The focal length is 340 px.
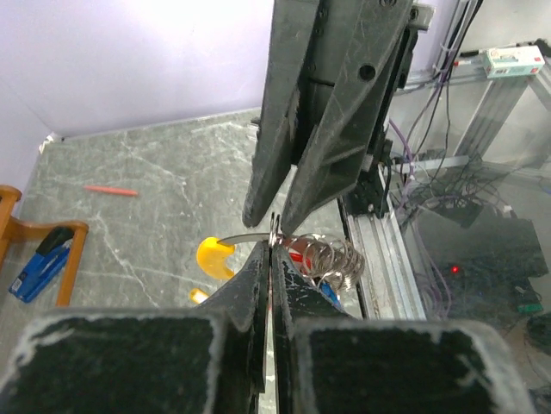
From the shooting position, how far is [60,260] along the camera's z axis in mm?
656

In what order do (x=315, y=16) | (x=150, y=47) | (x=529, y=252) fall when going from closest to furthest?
1. (x=315, y=16)
2. (x=529, y=252)
3. (x=150, y=47)

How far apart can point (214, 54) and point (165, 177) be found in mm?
298

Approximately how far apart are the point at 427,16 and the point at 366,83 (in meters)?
0.052

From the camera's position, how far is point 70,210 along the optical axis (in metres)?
0.743

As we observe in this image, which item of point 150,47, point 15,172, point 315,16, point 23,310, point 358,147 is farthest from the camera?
point 15,172

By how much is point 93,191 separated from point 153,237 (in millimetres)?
211

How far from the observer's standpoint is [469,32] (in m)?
0.863

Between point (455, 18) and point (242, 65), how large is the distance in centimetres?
46.9

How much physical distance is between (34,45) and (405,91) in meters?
0.842

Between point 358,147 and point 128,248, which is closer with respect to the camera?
point 358,147

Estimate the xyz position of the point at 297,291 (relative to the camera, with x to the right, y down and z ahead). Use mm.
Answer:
(6, 23, 94)

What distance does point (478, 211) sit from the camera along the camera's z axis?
25.14 inches

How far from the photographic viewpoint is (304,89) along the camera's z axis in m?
0.174

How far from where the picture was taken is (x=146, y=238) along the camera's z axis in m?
0.679

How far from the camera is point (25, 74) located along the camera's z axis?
0.755 m

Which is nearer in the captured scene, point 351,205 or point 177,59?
point 351,205

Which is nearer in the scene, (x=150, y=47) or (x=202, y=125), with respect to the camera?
(x=150, y=47)

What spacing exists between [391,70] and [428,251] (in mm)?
507

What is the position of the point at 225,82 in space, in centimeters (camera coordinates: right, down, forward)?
(-12.1, -31.0, 82.3)

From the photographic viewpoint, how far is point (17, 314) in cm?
62.5

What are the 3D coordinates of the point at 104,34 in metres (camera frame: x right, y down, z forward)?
(-0.355, -0.365, 0.697)

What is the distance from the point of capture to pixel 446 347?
3.5 cm
